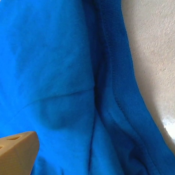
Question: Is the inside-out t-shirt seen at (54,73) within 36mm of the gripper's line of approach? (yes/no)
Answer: No.

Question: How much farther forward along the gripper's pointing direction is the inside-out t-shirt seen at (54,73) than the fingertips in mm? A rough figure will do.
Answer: 23

